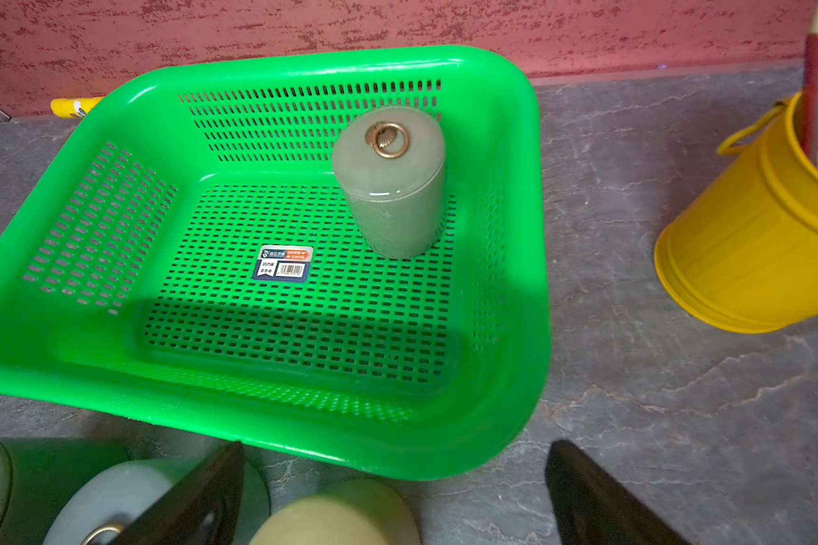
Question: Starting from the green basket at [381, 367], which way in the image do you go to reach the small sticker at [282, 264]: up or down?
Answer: up

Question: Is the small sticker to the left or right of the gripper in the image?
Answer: left

